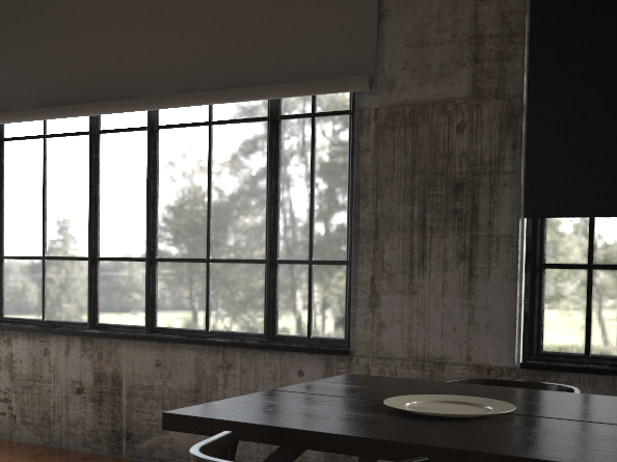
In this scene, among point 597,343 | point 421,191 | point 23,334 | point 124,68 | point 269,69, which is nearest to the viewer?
point 597,343

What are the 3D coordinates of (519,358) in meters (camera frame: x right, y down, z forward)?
(1.32, 0.80, 5.78)

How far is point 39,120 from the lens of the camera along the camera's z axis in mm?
7891

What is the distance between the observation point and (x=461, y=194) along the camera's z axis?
19.4ft

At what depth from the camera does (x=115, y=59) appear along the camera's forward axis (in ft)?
24.0

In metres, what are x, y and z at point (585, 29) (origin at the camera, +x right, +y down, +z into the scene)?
(1.63, -1.18, 5.62)

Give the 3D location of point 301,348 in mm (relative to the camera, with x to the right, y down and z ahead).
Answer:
(-47, 819, 6386)

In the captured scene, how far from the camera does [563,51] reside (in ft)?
18.6

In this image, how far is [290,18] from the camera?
655 centimetres

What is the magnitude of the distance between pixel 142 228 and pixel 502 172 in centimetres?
295

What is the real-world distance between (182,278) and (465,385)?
315 centimetres

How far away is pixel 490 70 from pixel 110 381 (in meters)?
3.77

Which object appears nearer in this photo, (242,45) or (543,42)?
(543,42)

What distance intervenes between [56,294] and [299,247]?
241 centimetres

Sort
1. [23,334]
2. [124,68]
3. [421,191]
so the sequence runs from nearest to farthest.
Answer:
[421,191] < [124,68] < [23,334]

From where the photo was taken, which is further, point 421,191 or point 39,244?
point 39,244

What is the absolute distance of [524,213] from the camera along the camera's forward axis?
18.9 feet

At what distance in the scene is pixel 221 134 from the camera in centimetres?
696

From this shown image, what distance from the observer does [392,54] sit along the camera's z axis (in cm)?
620

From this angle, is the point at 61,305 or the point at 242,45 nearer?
the point at 242,45

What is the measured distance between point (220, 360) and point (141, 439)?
39.6 inches

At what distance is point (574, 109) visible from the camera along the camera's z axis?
5.63 m

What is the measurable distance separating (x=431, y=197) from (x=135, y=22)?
2.83 m
